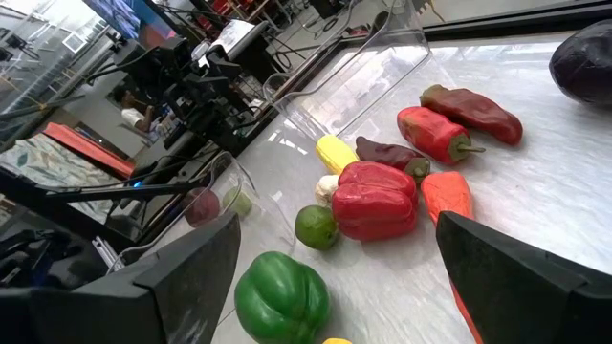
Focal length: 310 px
- Which should a helper touch first if told to work through the objects from right to left in this photo, the orange carrot at x=445, y=189 or the lime at x=316, y=224?
= the orange carrot
- If the lime at x=316, y=224 is tapped gently on its right side as the camera sees it, so it shifts a bit, are the orange carrot at x=445, y=189 and the lime at x=316, y=224 further apart or closer together afterwards?
= further apart
- Discarding the one that sits lower in the picture, which of the red pepper at x=438, y=137 or the lime at x=316, y=224 is kept?
= the red pepper
